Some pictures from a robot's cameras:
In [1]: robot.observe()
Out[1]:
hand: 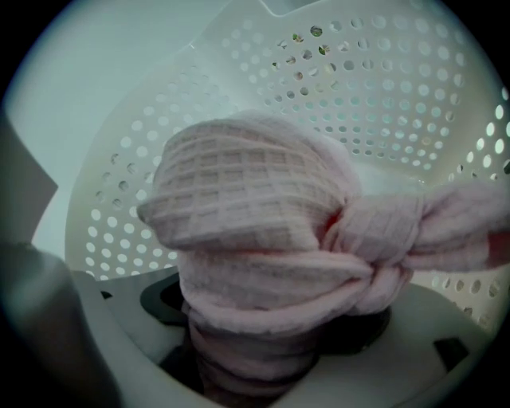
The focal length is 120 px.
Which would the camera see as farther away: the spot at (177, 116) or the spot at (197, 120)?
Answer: The spot at (197, 120)
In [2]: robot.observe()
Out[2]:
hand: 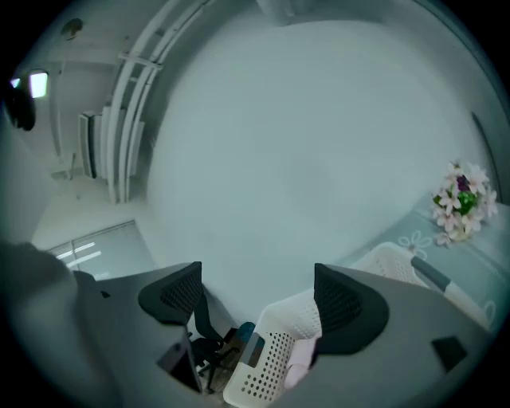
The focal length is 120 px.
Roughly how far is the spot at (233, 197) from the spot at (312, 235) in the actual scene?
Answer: 49.0 centimeters
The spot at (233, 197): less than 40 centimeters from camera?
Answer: No
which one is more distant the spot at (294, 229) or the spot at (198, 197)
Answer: The spot at (198, 197)
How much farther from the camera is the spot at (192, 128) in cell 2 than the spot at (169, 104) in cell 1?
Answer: 48.5 centimeters
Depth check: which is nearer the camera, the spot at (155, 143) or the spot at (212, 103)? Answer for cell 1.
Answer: The spot at (155, 143)
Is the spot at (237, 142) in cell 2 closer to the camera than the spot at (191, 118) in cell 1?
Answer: No
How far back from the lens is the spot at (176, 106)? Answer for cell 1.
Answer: 27.9 centimeters
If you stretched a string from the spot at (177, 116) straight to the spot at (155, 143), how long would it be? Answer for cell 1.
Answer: 11.2 centimeters
